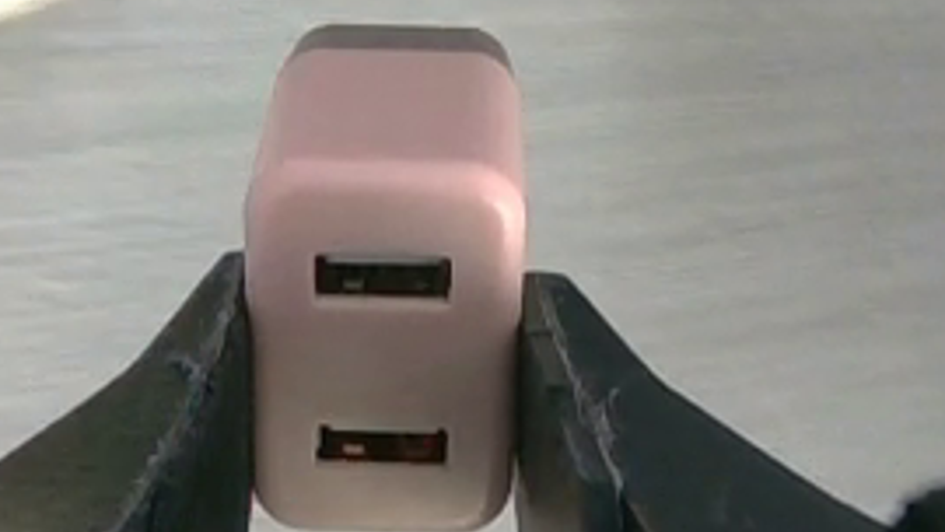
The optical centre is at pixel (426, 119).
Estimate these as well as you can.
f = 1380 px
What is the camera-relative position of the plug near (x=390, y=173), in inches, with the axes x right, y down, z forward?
(-0.1, 0.2, 5.0)
